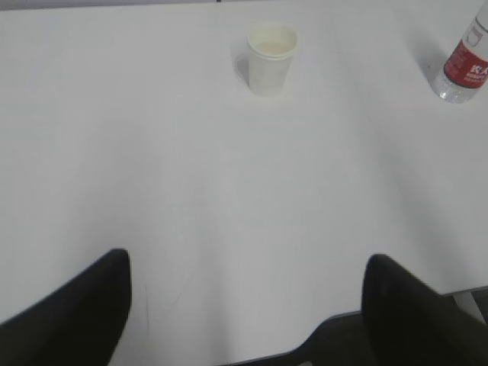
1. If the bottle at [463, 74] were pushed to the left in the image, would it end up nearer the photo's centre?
yes
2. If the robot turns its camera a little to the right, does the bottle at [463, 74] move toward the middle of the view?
yes
